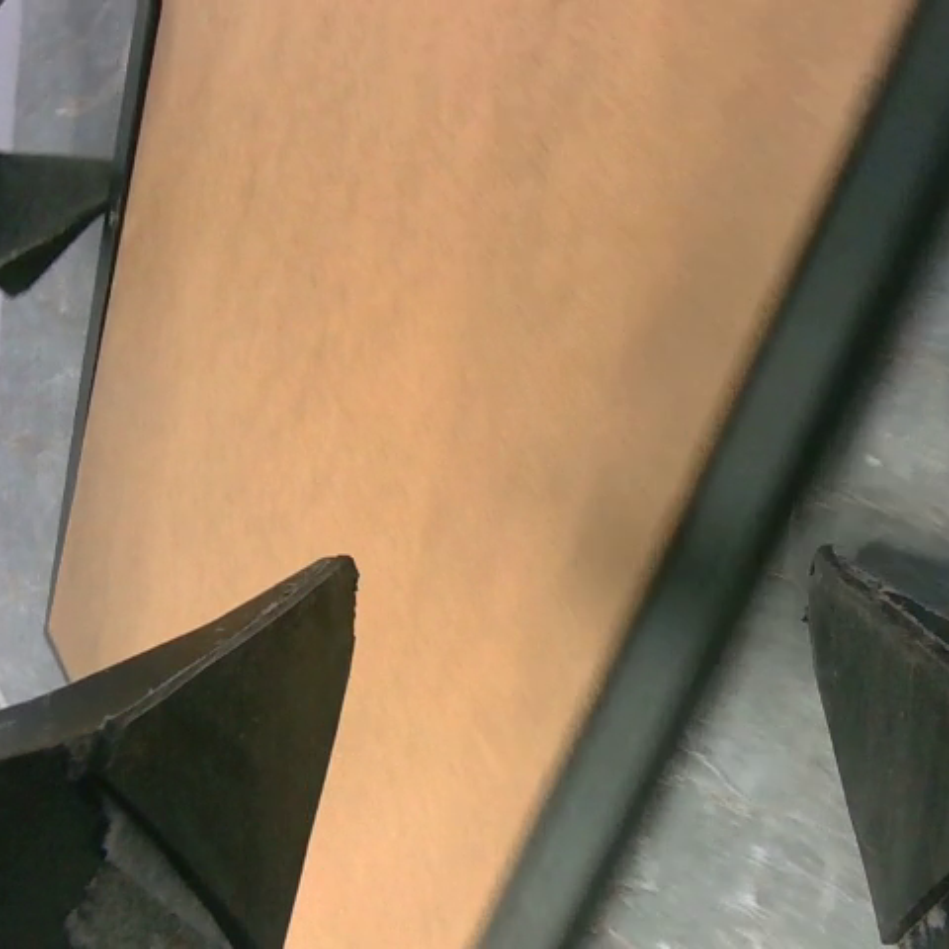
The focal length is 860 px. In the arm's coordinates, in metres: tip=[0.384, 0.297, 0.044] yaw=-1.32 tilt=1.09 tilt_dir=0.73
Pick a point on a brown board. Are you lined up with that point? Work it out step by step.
Brown board: pixel (473, 202)
Where the gripper would land if lowered straight down: (684, 561)
Offset right in the picture ≈ -0.065 m
Offset up in the picture ≈ 0.088 m
Picture right, in the arm's axes = (cos(yaw), sin(yaw)) = (cos(-1.32), sin(-1.32)) = (0.248, -0.969)
Picture up, in the arm's axes = (-sin(yaw), cos(yaw)) = (0.969, 0.248)
Move = offset right × picture right + offset up × picture up = -0.065 × (0.248, -0.969) + 0.088 × (0.969, 0.248) = (0.069, 0.085) m
New position = tip + move = (0.384, 0.297) + (0.069, 0.085) = (0.453, 0.382) m
Distance to move = √(0.069² + 0.085²) = 0.109 m
Lined up (within 0.02 m)? 0.109 ≥ 0.02, so no
